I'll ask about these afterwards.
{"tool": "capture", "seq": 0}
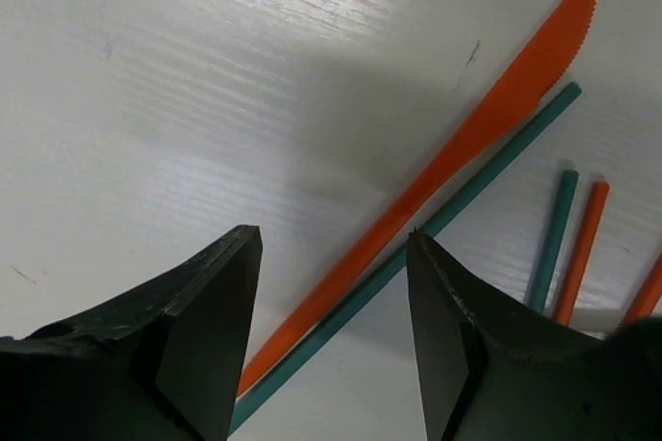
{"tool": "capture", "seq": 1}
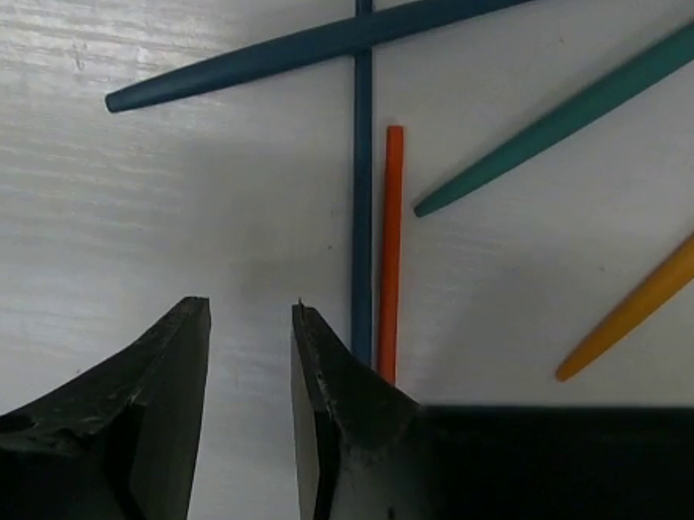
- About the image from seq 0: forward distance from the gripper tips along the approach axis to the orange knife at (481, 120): 3.0 cm
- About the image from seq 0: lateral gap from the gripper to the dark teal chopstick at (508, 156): Right by 5.3 cm
